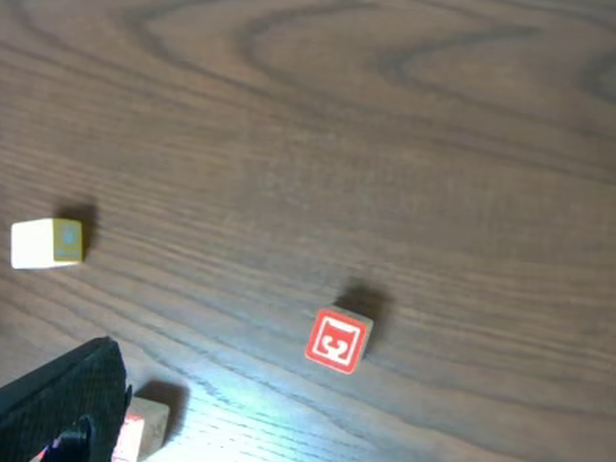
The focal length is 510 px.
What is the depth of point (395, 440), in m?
0.311
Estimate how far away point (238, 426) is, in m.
0.327
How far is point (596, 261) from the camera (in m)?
0.311
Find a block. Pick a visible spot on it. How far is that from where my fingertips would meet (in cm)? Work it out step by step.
Where the fingertips would meet: at (363, 378), depth ≈ 9.5 cm
Block: at (46, 239), depth ≈ 33.5 cm
Forward = object depth - fingertip depth = 33.5 - 9.5 = 24.0 cm
Right of the fingertips ≈ -21.0 cm
Down from the fingertips ≈ -0.2 cm
Total distance = √(forward² + right² + down²) = √(24.0² + (-21.0)² + (-0.2)²) = 31.9 cm
